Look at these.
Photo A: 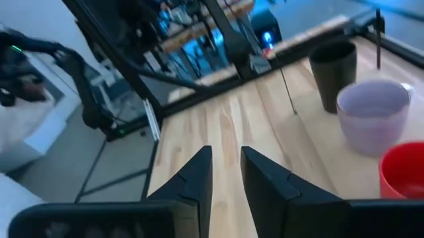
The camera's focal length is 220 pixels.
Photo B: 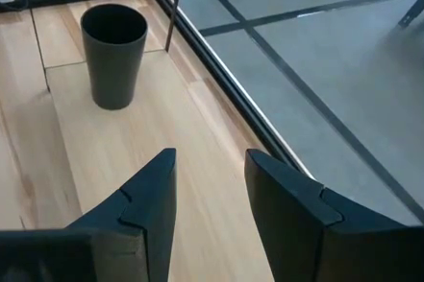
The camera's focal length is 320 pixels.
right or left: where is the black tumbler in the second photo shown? left
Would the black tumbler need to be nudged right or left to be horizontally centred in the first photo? left
